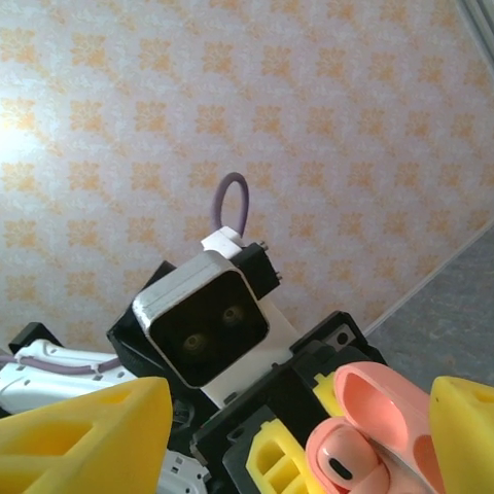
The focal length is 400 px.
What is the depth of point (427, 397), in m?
0.110
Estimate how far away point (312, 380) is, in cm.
16.6
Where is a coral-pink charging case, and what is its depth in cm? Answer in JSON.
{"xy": [380, 401], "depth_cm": 11.7}
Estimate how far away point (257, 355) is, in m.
0.190
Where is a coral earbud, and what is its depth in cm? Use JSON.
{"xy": [348, 458], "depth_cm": 11.3}
